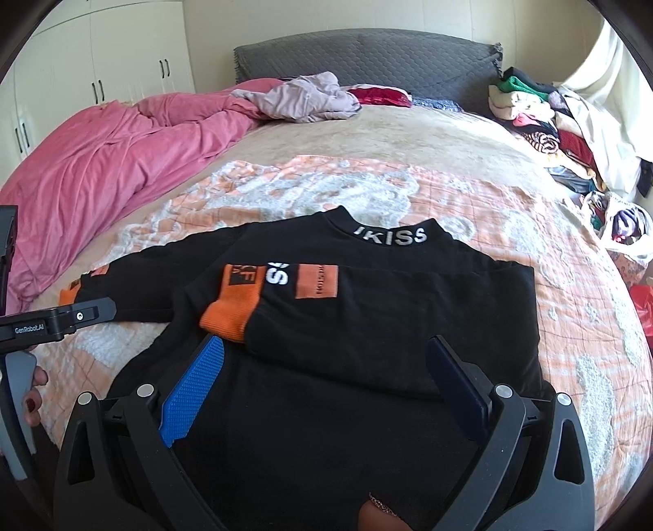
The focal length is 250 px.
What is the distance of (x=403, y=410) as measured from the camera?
16.4 cm

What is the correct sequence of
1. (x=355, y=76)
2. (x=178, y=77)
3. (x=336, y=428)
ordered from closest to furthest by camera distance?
(x=336, y=428) → (x=355, y=76) → (x=178, y=77)

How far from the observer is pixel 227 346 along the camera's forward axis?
209 millimetres

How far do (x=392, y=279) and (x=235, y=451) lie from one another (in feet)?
0.705

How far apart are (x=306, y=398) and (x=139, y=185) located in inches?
25.53

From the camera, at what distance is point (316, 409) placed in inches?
6.62

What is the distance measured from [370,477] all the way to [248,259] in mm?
251

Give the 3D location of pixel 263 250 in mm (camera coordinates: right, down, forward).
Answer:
(-73, -21, 293)

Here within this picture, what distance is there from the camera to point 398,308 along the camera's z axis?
0.230 m

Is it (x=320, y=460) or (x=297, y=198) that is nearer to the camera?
(x=320, y=460)

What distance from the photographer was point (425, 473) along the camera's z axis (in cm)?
11.9

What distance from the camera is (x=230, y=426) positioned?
14.5 cm

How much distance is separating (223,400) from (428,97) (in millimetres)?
1937

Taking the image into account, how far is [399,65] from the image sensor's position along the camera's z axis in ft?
4.200

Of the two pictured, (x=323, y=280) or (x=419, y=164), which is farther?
(x=419, y=164)

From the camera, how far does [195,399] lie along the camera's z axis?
7.7 cm

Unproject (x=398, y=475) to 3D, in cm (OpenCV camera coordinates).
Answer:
(5.0, 14.0, 12.1)
